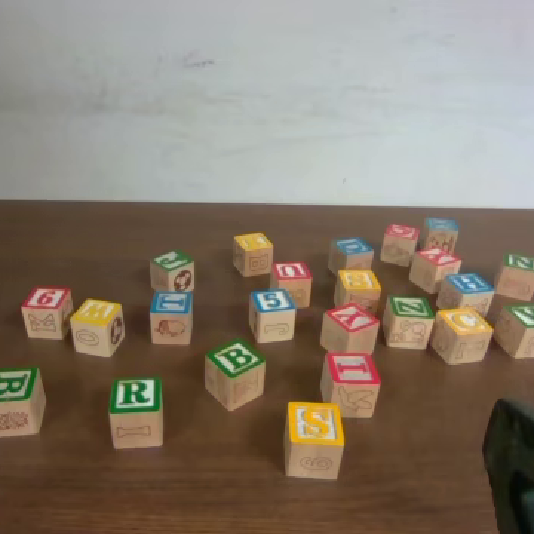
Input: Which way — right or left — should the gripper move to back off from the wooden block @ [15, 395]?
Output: Right
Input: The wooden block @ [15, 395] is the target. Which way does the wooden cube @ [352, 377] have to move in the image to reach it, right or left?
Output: Left
